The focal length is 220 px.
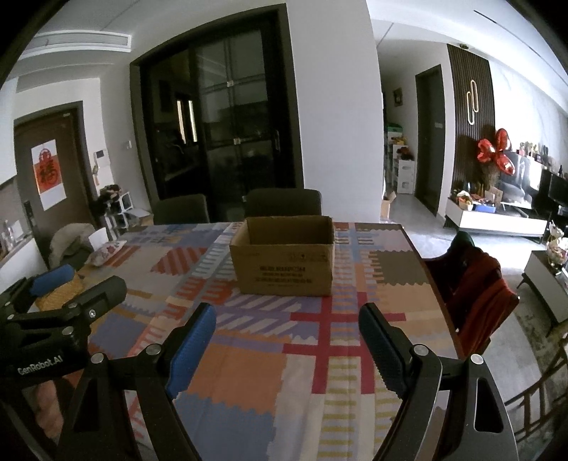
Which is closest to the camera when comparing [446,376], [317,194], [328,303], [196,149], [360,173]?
[446,376]

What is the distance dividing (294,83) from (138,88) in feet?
5.094

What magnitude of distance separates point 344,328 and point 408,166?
3.545m

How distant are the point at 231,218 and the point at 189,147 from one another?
2.723 ft

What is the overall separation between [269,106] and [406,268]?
4.806 ft

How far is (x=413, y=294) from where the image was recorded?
47.6 centimetres

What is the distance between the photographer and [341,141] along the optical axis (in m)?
1.378

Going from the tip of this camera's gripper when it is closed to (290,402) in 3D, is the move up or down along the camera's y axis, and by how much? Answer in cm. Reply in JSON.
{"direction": "down", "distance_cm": 22.8}

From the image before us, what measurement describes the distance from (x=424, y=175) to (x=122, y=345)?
3.831m

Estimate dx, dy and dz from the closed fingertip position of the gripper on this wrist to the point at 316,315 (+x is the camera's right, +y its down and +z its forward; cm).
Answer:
(6.5, 12.1, 33.9)

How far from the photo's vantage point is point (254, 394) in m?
0.313

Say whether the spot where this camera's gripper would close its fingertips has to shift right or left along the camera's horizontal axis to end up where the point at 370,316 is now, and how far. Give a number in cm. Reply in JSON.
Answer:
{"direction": "right", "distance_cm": 4.1}

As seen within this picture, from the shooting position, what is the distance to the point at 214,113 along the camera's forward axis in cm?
148.7

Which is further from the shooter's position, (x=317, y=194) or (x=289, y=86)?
(x=289, y=86)

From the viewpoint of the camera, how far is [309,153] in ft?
4.792

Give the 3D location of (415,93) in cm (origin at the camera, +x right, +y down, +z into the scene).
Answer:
(201.6, -237.7, 240.0)

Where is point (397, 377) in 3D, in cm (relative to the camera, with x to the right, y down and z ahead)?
(4.4, 5.3, 6.7)

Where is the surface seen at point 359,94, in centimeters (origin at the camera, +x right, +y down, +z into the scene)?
(49.3, -101.8, 117.8)

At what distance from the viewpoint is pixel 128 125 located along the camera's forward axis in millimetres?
1493

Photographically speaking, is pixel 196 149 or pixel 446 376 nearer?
pixel 446 376

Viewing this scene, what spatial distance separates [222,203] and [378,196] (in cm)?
134.3

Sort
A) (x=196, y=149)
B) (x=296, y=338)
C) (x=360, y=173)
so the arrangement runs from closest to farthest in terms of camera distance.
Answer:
(x=296, y=338) < (x=360, y=173) < (x=196, y=149)

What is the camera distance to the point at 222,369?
358mm

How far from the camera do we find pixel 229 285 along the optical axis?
1.922 feet

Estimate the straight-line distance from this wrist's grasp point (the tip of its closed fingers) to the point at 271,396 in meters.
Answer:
0.288

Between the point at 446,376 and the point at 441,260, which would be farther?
the point at 441,260

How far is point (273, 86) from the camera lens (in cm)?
131.2
